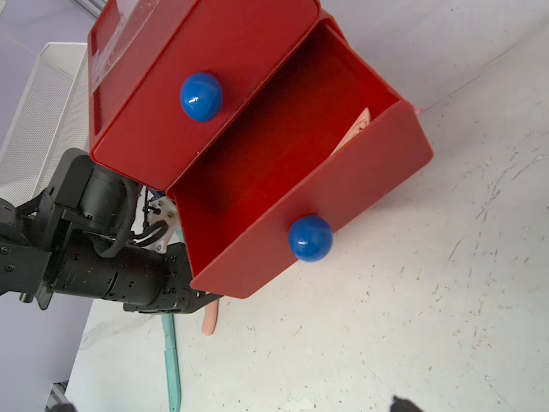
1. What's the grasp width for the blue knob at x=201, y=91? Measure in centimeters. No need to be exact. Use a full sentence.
The span of the blue knob at x=201, y=91 from edge to edge is 3 centimeters.
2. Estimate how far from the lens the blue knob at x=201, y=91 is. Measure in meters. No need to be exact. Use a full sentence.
The distance from the camera to the blue knob at x=201, y=91 is 0.23 meters.
